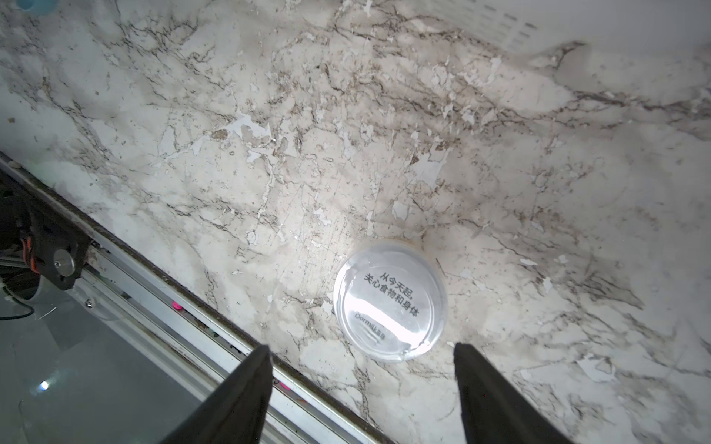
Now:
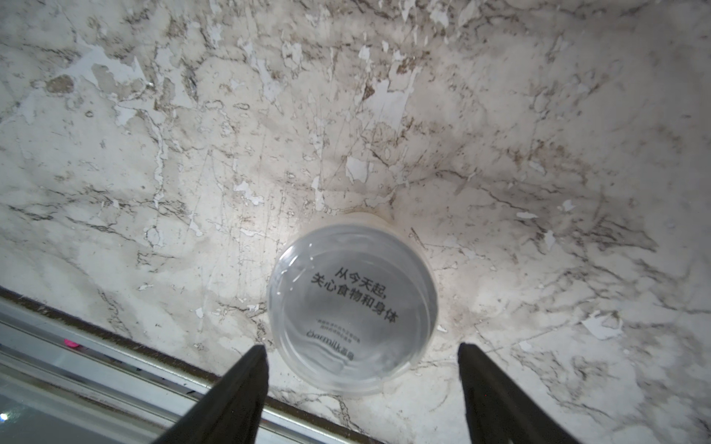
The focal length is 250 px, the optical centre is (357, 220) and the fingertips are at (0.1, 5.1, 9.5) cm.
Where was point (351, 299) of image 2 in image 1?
[388, 296]
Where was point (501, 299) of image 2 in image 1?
[505, 328]
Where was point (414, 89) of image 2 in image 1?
[446, 161]
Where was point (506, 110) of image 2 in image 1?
[513, 182]
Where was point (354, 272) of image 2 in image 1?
[393, 277]
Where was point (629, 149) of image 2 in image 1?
[613, 222]
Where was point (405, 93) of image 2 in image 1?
[440, 163]
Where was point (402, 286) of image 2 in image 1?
[424, 293]
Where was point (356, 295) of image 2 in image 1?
[392, 294]
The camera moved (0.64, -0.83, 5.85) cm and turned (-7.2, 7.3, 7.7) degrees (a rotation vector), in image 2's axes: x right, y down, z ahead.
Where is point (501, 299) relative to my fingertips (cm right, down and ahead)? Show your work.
In image 1: (505, 328)
Lens distortion: small
With the camera's turn undone = (505, 328) rotated by (7.2, -7.3, -7.7) degrees = (470, 271)
Disparity in x = 470 - 501 = -31 px
Pixels from centre = 470 - 357 = 113 px
Depth = (focal length * move right - pixels from centre * move ahead) / disparity = (250 * 0.64 - 113 * 5.85) / (-31) = (160 - 661.05) / (-31) = -501.05 / (-31) = 16.2 cm
Right of the camera ~ 9.4 cm
Down from the camera ~ 4.8 cm
From the fingertips = (right, down, depth) - fingertips = (9.4, 4.8, 16.2) - (0.1, 5.1, 9.5) = (9.3, -0.3, 6.7) cm
Would the fingertips close on that exact spot? no
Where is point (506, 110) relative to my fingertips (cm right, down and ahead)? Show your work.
In image 1: (513, 182)
Lens distortion: small
With the camera's turn undone = (513, 182) rotated by (7.2, -7.3, -7.7) degrees = (468, 135)
Disparity in x = 468 - 506 = -38 px
Pixels from centre = 468 - 357 = 111 px
Depth = (focal length * move right - pixels from centre * move ahead) / disparity = (250 * 0.64 - 111 * 5.85) / (-38) = (160 - 649.35) / (-38) = -489.35 / (-38) = 12.9 cm
Right of the camera ~ 7.7 cm
Down from the camera ~ -5.3 cm
From the fingertips = (right, down, depth) - fingertips = (7.7, -5.3, 12.9) - (0.1, 5.1, 9.5) = (7.6, -10.4, 3.4) cm
Would the fingertips close on that exact spot? no
